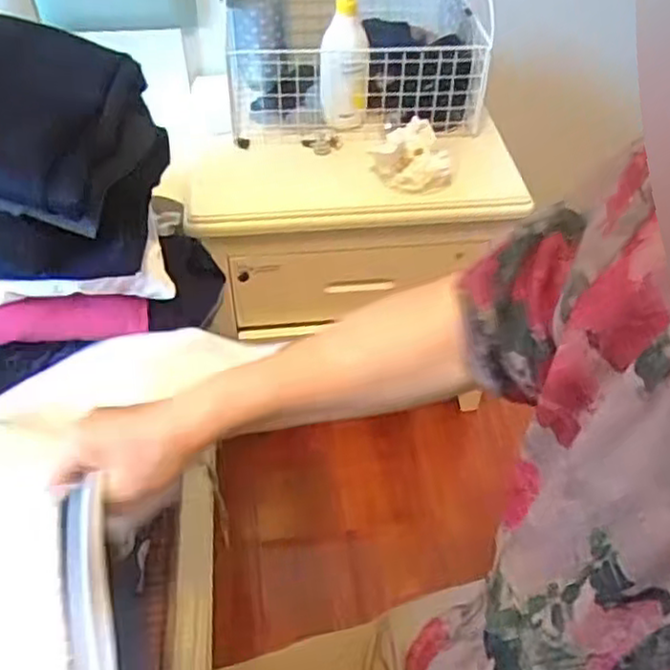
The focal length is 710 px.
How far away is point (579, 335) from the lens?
308 mm

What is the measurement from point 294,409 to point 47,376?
0.300m

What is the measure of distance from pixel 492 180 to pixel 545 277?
32.67 inches

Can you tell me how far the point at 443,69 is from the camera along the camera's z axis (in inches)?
39.24

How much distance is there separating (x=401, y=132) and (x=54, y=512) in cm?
71.3

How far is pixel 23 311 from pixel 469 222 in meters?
0.623

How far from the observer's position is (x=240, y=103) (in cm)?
113.8

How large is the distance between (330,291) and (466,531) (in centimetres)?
46.5

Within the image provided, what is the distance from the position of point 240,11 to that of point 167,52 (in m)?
0.176

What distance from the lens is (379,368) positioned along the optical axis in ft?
1.583

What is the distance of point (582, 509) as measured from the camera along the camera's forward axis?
12.20 inches

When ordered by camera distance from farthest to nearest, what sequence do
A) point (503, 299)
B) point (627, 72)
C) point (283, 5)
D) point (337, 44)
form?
point (627, 72) → point (283, 5) → point (337, 44) → point (503, 299)

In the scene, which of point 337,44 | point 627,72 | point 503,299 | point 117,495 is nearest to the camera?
point 503,299

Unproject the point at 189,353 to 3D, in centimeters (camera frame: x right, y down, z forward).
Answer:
(-14.3, 1.7, 69.9)

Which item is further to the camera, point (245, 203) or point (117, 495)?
point (245, 203)

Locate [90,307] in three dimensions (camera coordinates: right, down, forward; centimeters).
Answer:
(-23.7, -2.7, 68.3)

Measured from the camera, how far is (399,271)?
3.509 feet

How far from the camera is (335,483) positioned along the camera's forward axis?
115.3 cm

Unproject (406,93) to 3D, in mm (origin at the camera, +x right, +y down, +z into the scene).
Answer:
(105, -355, 1012)

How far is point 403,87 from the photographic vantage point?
1.007 m

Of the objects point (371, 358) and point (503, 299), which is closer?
point (503, 299)

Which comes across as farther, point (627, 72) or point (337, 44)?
point (627, 72)

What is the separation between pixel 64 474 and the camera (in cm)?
47.6
